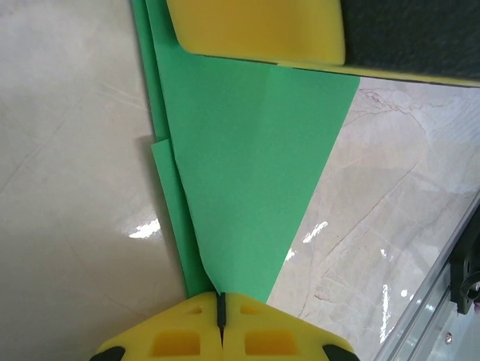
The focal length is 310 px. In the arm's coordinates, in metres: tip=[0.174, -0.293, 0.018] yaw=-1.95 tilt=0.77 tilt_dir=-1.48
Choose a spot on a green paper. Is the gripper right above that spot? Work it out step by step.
Green paper: at (256, 160)
Where the gripper would land: (213, 306)
Error right in the picture ≈ 0.014 m
Error up in the picture ≈ 0.044 m
Picture right, in the arm's axes = (cos(yaw), sin(yaw)) = (cos(-1.95), sin(-1.95)) = (-0.370, -0.929)
Picture up, in the arm's axes = (-sin(yaw), cos(yaw)) = (0.929, -0.370)
Move = error right * picture right + error up * picture up = 0.014 * (-0.370, -0.929) + 0.044 * (0.929, -0.370) = (0.036, -0.029) m
Target = tip + move = (0.174, -0.293) + (0.036, -0.029) = (0.210, -0.322) m
Distance to move = sqrt(0.036^2 + (-0.029)^2) = 0.046 m
Lined up (within 0.02 m)? 0.046 >= 0.02, so no
